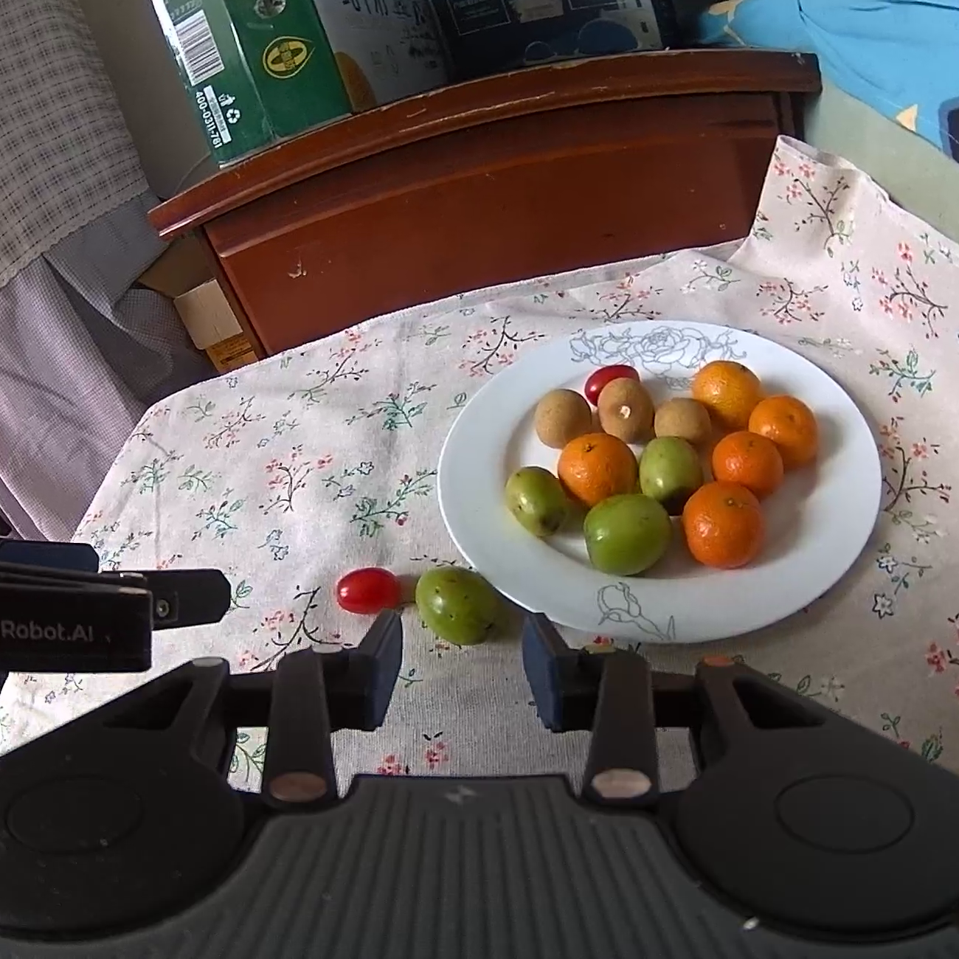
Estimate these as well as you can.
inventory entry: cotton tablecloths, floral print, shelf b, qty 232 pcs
Which has the larger distance to the camera, the white plate seen at column 835, row 531 or the red cherry tomato seen at column 369, row 590?
The red cherry tomato
Find the depth of the loose green fruit seen at column 457, row 606.
7.6 inches
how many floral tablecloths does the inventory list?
it lists 232 pcs.
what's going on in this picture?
a robot gripper is reaching over a table with a flowery cloth, where a white plate holds small orange, green, brown and red fruits and a couple more pieces sit beside it.
The red cherry tomato seen at column 369, row 590 width?
0.8 inches
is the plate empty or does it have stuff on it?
it has a bunch of fruit on it.
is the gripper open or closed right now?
it's open, with a gap between the two fingers.
